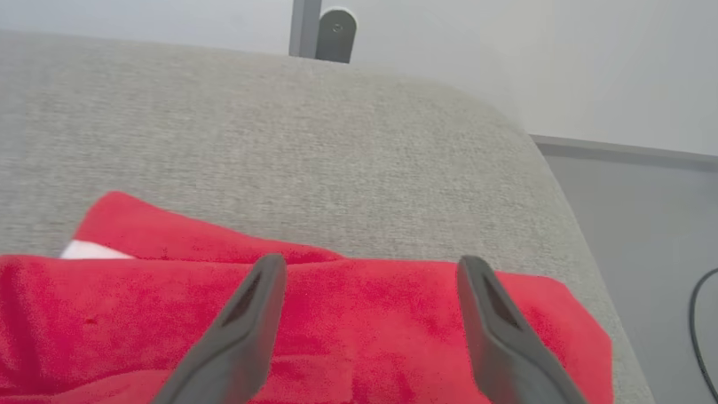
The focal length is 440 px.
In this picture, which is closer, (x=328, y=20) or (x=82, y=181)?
(x=82, y=181)

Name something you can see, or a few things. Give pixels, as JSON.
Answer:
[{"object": "black cable", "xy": [703, 370]}, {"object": "bunched garment", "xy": [65, 335]}]

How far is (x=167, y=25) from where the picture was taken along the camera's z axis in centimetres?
42.1

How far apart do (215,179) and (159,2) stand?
0.281 m

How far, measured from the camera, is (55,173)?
7.56 inches

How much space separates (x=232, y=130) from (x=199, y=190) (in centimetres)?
4.8

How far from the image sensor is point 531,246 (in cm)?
23.4

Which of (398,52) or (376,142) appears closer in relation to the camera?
(376,142)

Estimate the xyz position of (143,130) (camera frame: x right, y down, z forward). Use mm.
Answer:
(-109, -36, 222)

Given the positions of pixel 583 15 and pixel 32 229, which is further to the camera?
pixel 583 15

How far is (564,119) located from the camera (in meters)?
0.628

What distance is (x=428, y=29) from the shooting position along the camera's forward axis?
504 mm

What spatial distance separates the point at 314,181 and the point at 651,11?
20.23 inches

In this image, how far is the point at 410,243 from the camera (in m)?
0.213

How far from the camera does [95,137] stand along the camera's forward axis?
212 mm

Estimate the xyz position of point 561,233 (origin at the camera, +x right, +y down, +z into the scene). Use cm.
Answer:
(11.6, 1.8, 24.8)

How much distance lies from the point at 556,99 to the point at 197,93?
1.663 feet

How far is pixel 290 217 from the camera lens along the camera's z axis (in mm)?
206
